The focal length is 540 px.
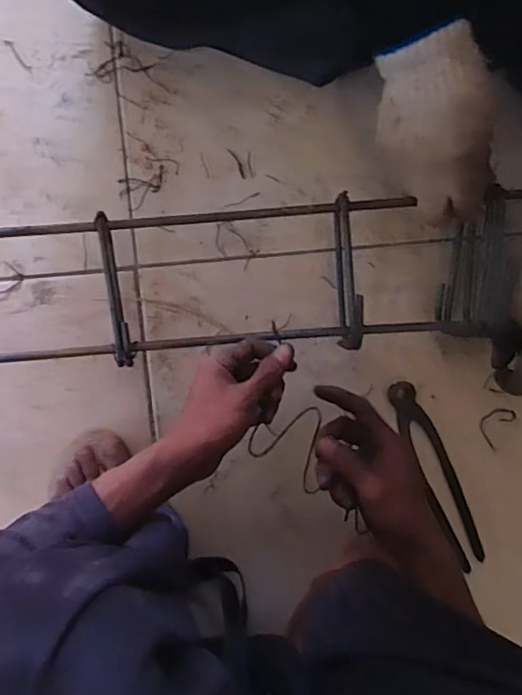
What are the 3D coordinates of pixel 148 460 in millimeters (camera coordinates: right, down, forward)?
(-82, 82, 393)

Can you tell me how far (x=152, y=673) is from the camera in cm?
21.5

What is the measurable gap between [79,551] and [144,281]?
35.3 cm

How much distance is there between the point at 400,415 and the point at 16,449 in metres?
0.41

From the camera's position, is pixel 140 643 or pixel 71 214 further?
pixel 71 214

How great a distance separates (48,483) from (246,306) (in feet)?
0.91

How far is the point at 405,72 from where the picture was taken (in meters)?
0.41

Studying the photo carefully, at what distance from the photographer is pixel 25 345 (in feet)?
1.85

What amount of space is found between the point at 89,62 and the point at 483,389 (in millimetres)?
535

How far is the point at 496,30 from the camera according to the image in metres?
0.51

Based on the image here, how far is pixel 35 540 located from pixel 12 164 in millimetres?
385

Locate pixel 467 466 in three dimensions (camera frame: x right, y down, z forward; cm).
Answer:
(22.4, 13.0, 58.8)

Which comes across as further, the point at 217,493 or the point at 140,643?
the point at 217,493

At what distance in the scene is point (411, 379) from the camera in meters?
0.59

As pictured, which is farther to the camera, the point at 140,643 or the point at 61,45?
the point at 61,45

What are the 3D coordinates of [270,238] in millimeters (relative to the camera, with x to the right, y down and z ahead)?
(10, -116, 573)

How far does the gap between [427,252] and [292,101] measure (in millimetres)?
211

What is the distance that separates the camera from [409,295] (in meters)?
0.57

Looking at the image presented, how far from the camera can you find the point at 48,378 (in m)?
0.57

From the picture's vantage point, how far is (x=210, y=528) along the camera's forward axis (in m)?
0.58

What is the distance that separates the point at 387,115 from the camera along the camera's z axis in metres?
0.44
